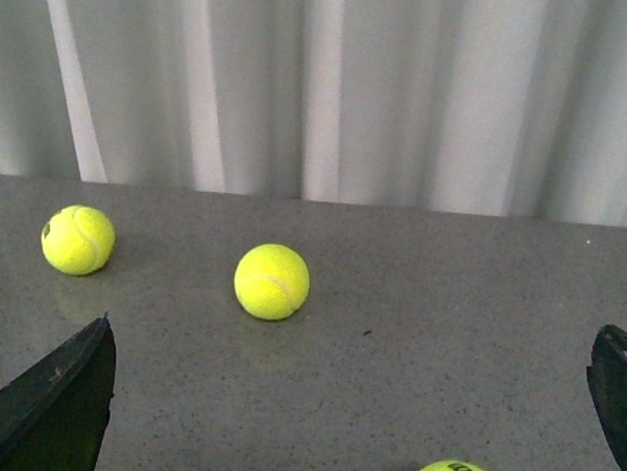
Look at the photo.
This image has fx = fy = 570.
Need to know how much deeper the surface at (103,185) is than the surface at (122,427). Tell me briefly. Around 11.9 inches deeper.
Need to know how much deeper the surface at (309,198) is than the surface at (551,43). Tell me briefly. Around 5.0 inches deeper.
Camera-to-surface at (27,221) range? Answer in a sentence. I'd estimate 25.4 inches.
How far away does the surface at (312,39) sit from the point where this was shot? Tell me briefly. Somewhere near 23.8 inches.
